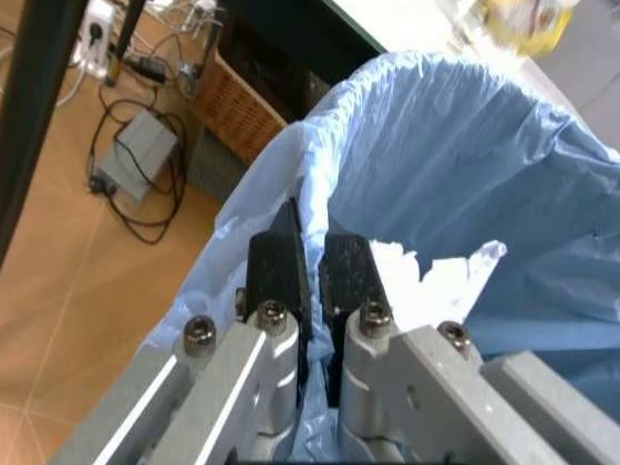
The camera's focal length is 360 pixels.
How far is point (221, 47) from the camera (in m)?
1.007
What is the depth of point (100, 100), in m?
1.101
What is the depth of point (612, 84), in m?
1.471
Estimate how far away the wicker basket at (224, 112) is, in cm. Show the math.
Actual span ~ 16.8 cm
Opposite edges: (208, 128), (250, 89)
Span in pixels = sqrt((250 - 208)**2 + (128 - 89)**2) = 57 px
Depth = focal length * actual span / span in pixels = 360 * 16.8 / 57 = 106.1 cm
